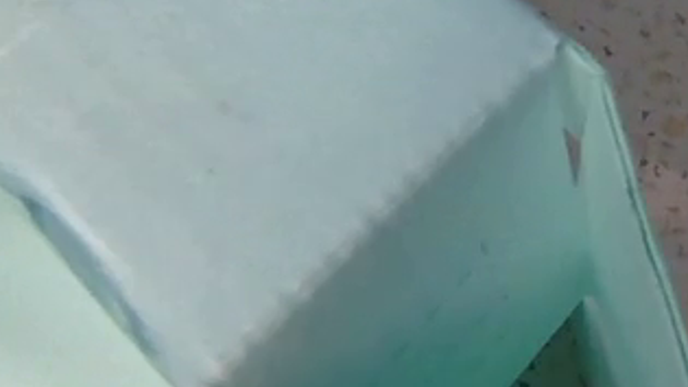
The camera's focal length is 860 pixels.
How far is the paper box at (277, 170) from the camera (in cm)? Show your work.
Real span ~ 5.0 cm
Opposite edges: (97, 297), (517, 1)
Span in pixels = sqrt((517 - 97)**2 + (297 - 1)**2) = 514 px
Depth = focal length * real span / span in pixels = 860 * 5.0 / 514 = 8.4 cm
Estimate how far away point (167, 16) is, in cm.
8.6
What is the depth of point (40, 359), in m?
0.17
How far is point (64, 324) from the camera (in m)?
0.17
